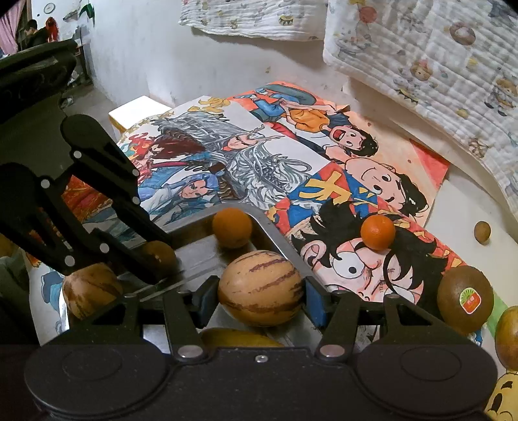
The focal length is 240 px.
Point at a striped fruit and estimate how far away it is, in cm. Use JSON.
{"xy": [259, 290], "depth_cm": 12.5}
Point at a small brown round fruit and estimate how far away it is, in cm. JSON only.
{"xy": [92, 287], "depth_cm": 13.5}
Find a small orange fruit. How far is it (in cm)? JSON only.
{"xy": [378, 230], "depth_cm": 20.3}
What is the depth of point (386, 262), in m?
0.206
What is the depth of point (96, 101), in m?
1.892
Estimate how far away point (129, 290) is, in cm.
17.8
